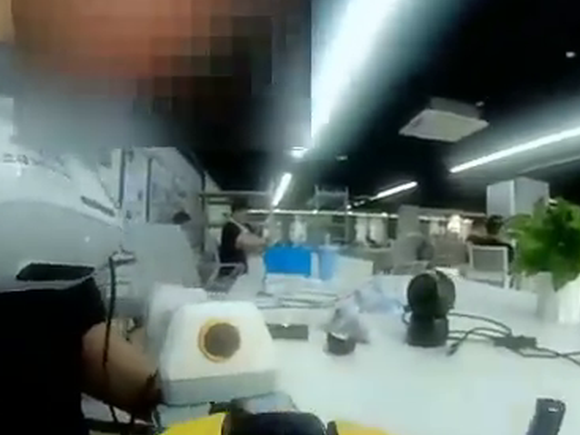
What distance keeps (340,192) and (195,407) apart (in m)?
5.296

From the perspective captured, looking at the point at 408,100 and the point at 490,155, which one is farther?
the point at 490,155

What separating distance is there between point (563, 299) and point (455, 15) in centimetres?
226.0

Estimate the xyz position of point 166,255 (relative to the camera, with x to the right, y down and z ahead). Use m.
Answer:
(-0.508, 0.148, 1.317)

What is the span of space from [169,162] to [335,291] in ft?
9.850

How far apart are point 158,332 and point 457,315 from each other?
79.2 centimetres

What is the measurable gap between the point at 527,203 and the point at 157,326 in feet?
15.534

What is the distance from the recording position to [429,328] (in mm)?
535

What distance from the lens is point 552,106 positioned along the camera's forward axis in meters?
2.675

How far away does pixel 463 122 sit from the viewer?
334.2 centimetres

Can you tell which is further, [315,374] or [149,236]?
[149,236]

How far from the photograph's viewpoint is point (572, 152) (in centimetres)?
313.2

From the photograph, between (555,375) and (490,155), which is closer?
(555,375)

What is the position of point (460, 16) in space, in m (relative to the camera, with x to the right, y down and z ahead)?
(1.246, -1.552, 1.959)

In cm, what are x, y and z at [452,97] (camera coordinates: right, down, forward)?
(172.9, -134.4, 317.5)

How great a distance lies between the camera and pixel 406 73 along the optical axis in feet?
9.612

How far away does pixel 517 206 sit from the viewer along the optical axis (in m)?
3.726

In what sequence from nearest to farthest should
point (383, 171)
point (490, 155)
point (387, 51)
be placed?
1. point (387, 51)
2. point (490, 155)
3. point (383, 171)

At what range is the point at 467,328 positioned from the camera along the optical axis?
637 millimetres

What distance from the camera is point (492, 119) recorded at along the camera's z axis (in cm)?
336.0

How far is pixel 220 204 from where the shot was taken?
480.6 centimetres

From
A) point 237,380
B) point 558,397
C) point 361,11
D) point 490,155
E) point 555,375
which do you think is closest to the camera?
point 237,380

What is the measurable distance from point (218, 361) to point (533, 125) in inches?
173.27
